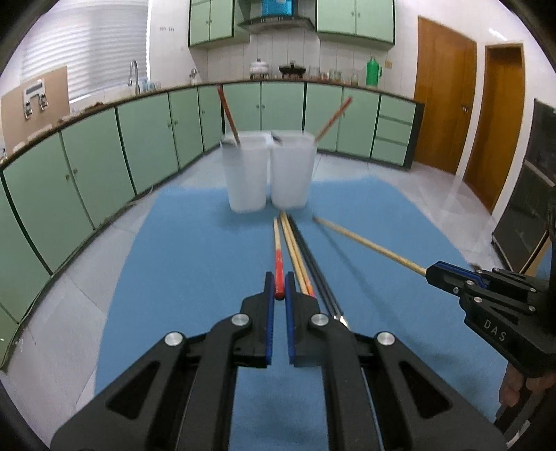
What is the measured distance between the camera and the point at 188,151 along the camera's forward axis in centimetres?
178.0

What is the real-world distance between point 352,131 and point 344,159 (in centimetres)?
31.3

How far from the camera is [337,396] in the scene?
0.04 metres

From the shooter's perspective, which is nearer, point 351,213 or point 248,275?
point 248,275

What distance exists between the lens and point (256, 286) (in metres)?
0.25

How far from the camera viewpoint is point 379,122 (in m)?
1.75

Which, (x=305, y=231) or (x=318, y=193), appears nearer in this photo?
(x=305, y=231)

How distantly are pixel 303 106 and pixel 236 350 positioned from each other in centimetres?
224.7

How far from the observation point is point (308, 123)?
2005mm

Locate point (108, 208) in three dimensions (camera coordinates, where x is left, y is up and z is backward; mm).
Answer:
(1151, 126, -1095)

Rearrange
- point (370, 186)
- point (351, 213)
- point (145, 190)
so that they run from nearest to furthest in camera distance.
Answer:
point (351, 213) < point (370, 186) < point (145, 190)

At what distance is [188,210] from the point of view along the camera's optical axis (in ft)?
1.23

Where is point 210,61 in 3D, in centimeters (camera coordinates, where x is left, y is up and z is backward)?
(97.3, 235.5, -222.9)

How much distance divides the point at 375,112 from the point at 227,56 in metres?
2.09

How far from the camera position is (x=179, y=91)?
1.40 m

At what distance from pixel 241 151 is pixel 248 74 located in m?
2.77

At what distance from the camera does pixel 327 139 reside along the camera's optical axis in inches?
80.58
